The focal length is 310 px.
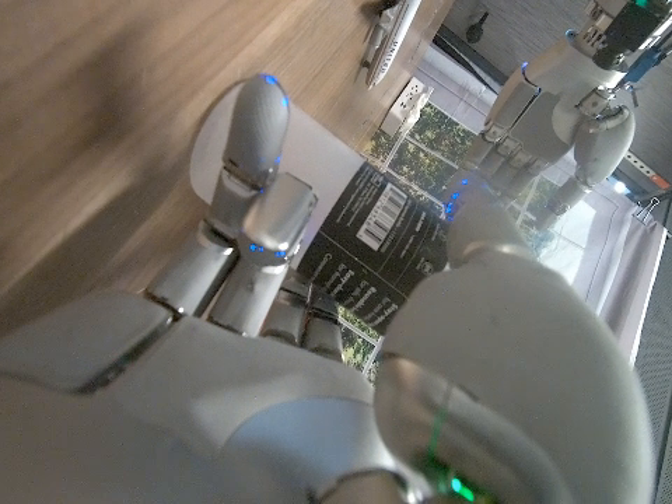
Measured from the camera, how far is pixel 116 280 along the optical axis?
13.9cm

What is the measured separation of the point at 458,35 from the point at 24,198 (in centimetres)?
229.1

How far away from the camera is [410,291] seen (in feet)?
0.41

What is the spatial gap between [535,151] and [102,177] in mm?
402

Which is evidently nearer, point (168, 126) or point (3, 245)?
point (3, 245)

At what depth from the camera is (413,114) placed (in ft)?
2.81

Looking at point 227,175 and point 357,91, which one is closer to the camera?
point 227,175

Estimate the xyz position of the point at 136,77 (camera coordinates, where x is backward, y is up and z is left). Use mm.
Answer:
(-90, 46, 57)

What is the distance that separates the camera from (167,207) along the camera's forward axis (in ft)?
0.47

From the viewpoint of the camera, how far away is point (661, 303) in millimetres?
1493

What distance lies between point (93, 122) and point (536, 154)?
406mm

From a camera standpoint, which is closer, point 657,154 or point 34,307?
point 34,307

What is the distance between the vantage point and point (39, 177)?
0.08 m

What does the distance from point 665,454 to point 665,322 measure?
54.7 cm

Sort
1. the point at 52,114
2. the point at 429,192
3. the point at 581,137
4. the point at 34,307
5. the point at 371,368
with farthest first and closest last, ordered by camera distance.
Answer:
the point at 429,192, the point at 371,368, the point at 581,137, the point at 34,307, the point at 52,114

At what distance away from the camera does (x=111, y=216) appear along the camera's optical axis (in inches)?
4.44

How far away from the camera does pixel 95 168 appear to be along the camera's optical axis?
3.73 inches

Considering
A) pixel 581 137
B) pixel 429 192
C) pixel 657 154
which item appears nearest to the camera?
pixel 581 137

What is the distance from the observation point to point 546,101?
0.32 meters

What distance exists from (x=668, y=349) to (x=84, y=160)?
6.663 feet

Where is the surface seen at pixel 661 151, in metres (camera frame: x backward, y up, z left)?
(-1.718, 0.489, -1.727)

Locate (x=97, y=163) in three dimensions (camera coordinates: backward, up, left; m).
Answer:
(-0.094, 0.025, 0.072)

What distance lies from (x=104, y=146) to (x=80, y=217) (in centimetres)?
2.4
